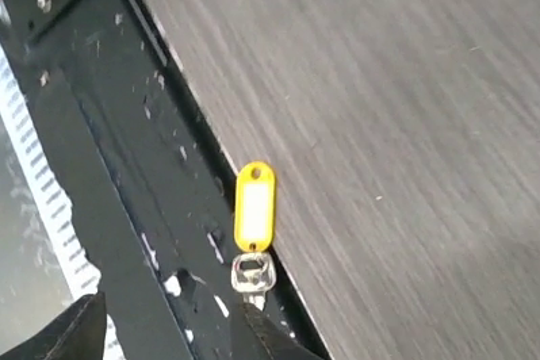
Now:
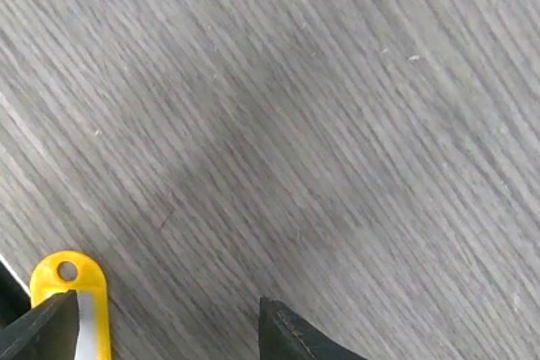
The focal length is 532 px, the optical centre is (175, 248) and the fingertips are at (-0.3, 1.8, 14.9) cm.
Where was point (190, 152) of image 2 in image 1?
[334, 106]
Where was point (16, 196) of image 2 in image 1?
[243, 129]
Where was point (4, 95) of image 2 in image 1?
[246, 79]
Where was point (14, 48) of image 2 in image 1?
[254, 57]
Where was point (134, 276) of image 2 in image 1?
[294, 174]
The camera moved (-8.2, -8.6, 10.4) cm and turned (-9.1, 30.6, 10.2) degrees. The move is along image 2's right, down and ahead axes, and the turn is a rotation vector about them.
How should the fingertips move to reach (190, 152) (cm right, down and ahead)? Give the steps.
In image 1: (334, 106)
Lens distortion: small
With the camera's turn undone = (334, 106) rotated by (9.1, -30.6, -10.2) degrees = (6, 8)
Shift in x = 6 − 190 = -184 px
Pixels from centre = 6 − 175 = -169 px
Depth = (focal length × move right − pixels from centre × move ahead) / shift = (532 × (-8.2) − (-169) × 10.4) / (-184) = (-4362.4 − (-1757.6)) / (-184) = -2604.8 / (-184) = 14.2 cm
Right of the camera = (x − centre x) × depth / focal length = (190 − 175) × 14.2 / 532 = 0.4 cm
Down from the camera = (y − centre y) × depth / focal length = (152 − 248) × 14.2 / 532 = -2.6 cm
Offset = (right, down, depth) − fingertips = (0.4, -2.6, 14.2) − (-0.3, 1.8, 14.9) = (0.7, -4.4, -0.7) cm
Between the fingers? no
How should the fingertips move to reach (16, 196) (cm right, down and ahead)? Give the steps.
In image 1: (243, 129)
Lens distortion: small
With the camera's turn undone = (243, 129) rotated by (9.1, -30.6, -10.2) degrees = (-94, 35)
Shift in y = 35 − 196 = -161 px
Pixels from centre = 35 − 248 = -213 px
Depth = (focal length × move down − pixels from centre × move ahead) / shift = (532 × (-8.6) − (-213) × 10.4) / (-161) = (-4575.2 − (-2215.2)) / (-161) = -2360 / (-161) = 14.7 cm
Right of the camera = (x − centre x) × depth / focal length = (16 − 175) × 14.7 / 532 = -4.4 cm
Down from the camera = (y − centre y) × depth / focal length = (196 − 248) × 14.7 / 532 = -1.4 cm
Offset = (right, down, depth) − fingertips = (-4.4, -1.4, 14.7) − (-0.3, 1.8, 14.9) = (-4.1, -3.2, -0.2) cm
Between the fingers? no
